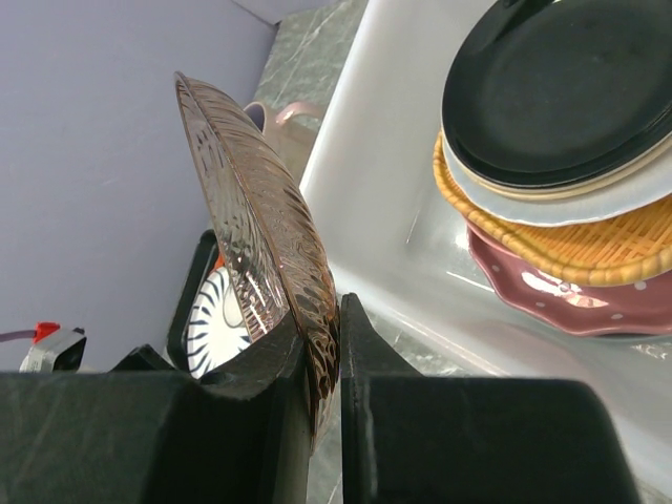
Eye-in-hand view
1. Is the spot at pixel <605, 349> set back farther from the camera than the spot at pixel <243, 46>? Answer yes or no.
No
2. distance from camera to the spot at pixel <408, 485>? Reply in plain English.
It's about 2.9 centimeters away.
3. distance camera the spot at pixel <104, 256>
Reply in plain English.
That's 71.7 centimeters.
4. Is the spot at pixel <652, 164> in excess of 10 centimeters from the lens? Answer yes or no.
Yes
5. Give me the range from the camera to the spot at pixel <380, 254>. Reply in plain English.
Depth: 40.6 centimeters.
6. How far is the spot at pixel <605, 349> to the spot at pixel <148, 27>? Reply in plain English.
That's roughly 76.5 centimeters.
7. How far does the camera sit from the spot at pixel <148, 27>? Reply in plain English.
Depth: 66.8 centimeters.
